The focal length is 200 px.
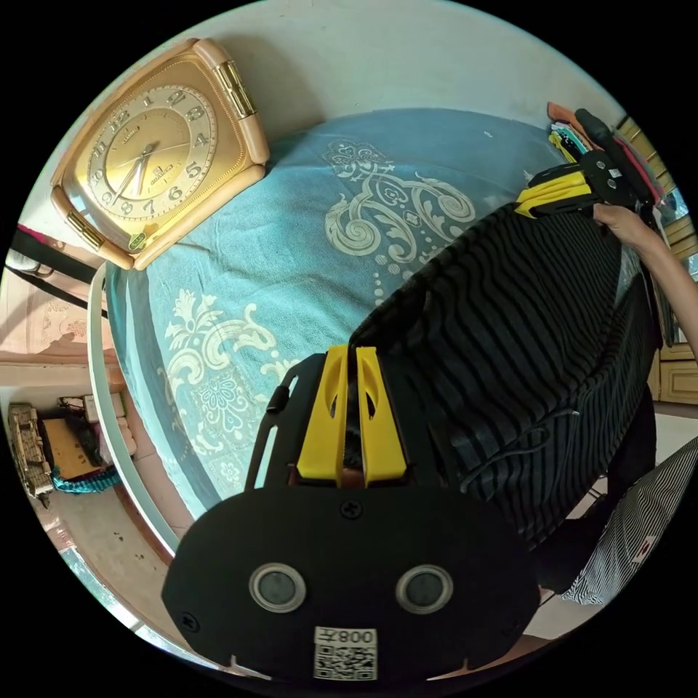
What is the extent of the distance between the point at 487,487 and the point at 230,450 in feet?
1.605

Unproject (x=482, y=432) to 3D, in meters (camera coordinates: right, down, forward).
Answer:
(0.193, 0.117, 0.258)

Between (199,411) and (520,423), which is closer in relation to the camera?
(520,423)

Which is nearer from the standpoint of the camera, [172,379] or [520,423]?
[520,423]

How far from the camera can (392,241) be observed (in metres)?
0.327

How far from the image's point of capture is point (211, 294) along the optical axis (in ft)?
1.114

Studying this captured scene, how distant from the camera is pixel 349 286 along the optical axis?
0.330 meters

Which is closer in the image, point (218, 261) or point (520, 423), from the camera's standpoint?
point (520, 423)

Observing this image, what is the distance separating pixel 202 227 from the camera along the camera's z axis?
34.3 centimetres

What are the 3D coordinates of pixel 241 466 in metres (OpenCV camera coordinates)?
(-0.221, 0.221, 0.331)

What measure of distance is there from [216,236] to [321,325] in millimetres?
322

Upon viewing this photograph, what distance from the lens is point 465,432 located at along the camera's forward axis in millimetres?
266

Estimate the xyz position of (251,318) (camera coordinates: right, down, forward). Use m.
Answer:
(-0.182, -0.064, 0.336)

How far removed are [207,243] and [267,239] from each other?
15.9 cm

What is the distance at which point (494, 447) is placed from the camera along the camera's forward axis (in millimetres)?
249

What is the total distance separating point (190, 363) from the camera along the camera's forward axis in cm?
34.0

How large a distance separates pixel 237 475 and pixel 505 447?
496 mm

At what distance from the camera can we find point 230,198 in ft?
1.097

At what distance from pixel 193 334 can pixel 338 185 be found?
426 mm

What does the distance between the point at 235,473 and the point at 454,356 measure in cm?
46.4

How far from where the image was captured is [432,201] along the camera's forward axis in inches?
12.75
